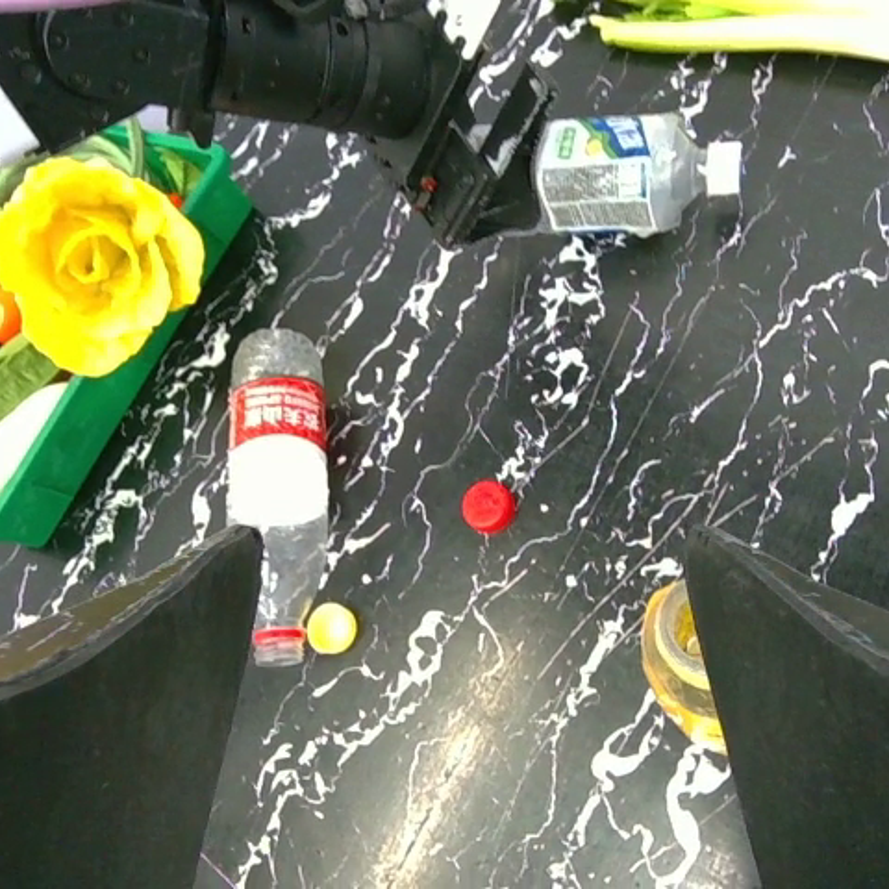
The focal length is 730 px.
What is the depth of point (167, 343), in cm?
62.0
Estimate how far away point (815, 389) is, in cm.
41.6
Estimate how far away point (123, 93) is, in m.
0.272
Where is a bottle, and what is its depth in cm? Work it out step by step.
Pixel: (278, 482)
Edge pixels: (277, 330), (277, 665)
Size in the image = 665 - 330 = 335 px
Actual size ≈ 22.6 cm
Distance from the camera = focal length · actual size / size in the image = 730 · 22.6 / 335 = 49.2 cm
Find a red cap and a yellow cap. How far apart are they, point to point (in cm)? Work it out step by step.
Red cap: at (488, 508), depth ≈ 44.9 cm
Yellow cap: at (332, 628), depth ≈ 46.0 cm
Gap across the image ≈ 12.5 cm
Depth gap = 46.0 - 44.9 = 1.1 cm
Distance = √(gap across the image² + depth gap²) = √(12.5² + 1.1²) = 12.5 cm
